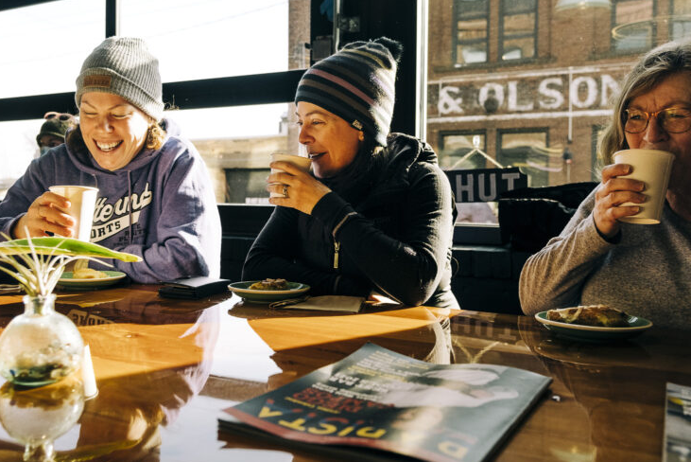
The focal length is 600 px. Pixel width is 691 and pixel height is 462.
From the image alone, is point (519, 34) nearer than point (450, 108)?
No

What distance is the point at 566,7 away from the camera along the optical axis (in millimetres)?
4005

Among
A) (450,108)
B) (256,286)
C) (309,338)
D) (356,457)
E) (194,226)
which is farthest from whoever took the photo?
(450,108)

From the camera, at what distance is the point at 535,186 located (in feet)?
7.96

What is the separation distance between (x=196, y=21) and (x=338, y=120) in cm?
189

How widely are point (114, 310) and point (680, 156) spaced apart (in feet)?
4.17

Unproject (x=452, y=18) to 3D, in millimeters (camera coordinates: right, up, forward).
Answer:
(598, 1190, 3314)

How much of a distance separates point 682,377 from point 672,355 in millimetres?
127

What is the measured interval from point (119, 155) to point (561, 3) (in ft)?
10.9

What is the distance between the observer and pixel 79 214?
122 centimetres

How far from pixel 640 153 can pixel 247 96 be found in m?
2.30

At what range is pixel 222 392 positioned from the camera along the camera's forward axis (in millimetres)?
737

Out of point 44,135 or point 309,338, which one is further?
point 44,135

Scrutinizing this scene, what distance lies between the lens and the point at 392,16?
2665mm

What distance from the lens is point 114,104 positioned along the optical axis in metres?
1.95

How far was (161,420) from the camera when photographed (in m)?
0.64

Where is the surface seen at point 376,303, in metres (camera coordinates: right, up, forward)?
(0.07, -0.17, 1.39)

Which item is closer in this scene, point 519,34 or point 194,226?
point 194,226

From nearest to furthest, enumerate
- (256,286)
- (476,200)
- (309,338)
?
(309,338) → (256,286) → (476,200)

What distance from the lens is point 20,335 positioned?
2.35ft

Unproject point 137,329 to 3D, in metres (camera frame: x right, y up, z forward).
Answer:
(-0.37, -0.17, 1.06)

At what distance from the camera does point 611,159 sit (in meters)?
1.52

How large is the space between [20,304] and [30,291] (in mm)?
650
